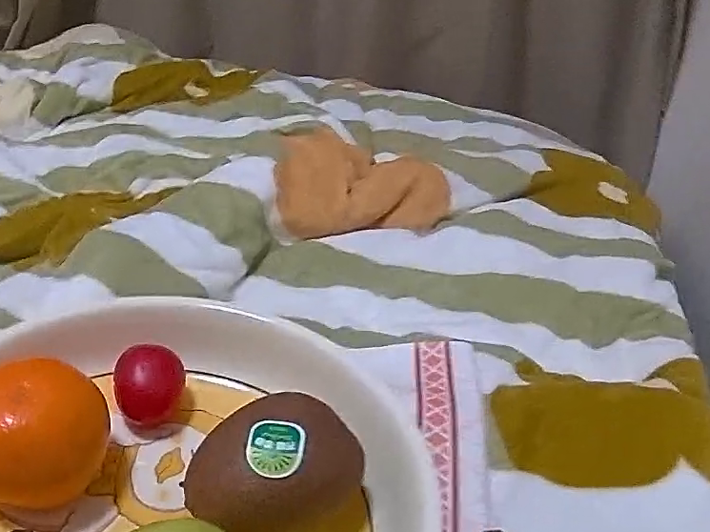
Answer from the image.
**Estimate the cherry tomato at pixel (150, 376)'s real width, not how big it looks in the image.
[A] 1 cm
[B] 3 cm**
[B] 3 cm

**Is the cherry tomato at pixel (150, 376) or the kiwi the nearer one?
[A] the kiwi
[B] the cherry tomato**
[A] the kiwi

**Estimate how far the cherry tomato at pixel (150, 376) lies from the kiwi at pixel (282, 461) in the physical scene.
[A] 4 cm
[B] 8 cm
[C] 32 cm
[D] 16 cm**
[B] 8 cm

